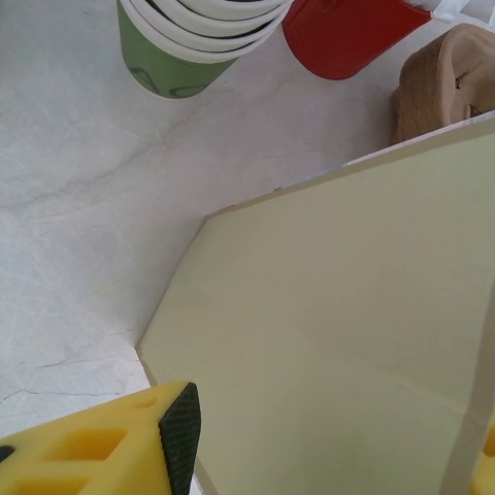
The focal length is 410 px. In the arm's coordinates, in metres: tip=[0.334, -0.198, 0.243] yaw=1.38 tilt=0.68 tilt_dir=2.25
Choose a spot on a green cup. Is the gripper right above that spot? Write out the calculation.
Green cup: at (174, 71)
Spot straight below the gripper: (294, 402)
Offset right in the picture ≈ 0.002 m
Offset up in the picture ≈ 0.144 m
Picture right, in the arm's axes = (cos(yaw), sin(yaw)) = (cos(1.38), sin(1.38)) = (0.190, 0.982)
Picture up, in the arm's axes = (-sin(yaw), cos(yaw)) = (-0.982, 0.190)
Move = offset right × picture right + offset up × picture up = 0.002 × (0.190, 0.982) + 0.144 × (-0.982, 0.190) = (-0.141, 0.029) m
Goal = tip + move = (0.334, -0.198) + (-0.141, 0.029) = (0.193, -0.169) m
Distance to move = √((-0.141)² + 0.029²) = 0.144 m
Lined up (within 0.02 m)? 0.144 ≥ 0.02, so no
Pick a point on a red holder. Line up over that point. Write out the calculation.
Red holder: at (334, 36)
Spot straight below the gripper: (294, 402)
Offset right in the picture ≈ 0.121 m
Offset up in the picture ≈ 0.202 m
Picture right, in the arm's axes = (cos(yaw), sin(yaw)) = (cos(1.38), sin(1.38)) = (0.190, 0.982)
Picture up, in the arm's axes = (-sin(yaw), cos(yaw)) = (-0.982, 0.190)
Move = offset right × picture right + offset up × picture up = 0.121 × (0.190, 0.982) + 0.202 × (-0.982, 0.190) = (-0.175, 0.157) m
Goal = tip + move = (0.334, -0.198) + (-0.175, 0.157) = (0.159, -0.041) m
Distance to move = √((-0.175)² + 0.157²) = 0.235 m
Already lined up (within 0.02 m)? 0.235 ≥ 0.02, so no
